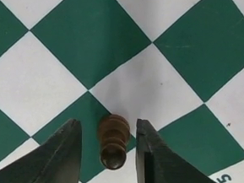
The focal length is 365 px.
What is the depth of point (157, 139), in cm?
11.9
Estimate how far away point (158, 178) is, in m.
0.087
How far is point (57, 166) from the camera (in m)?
0.095
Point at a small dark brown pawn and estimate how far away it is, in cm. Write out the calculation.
Location: (113, 141)
Endpoints: (99, 142), (127, 142)
Size in the image = 127 - 99 = 28 px
Real size ≈ 1.3 cm
Depth = focal length × real size / size in the image = 365 × 1.3 / 28 = 16.9 cm
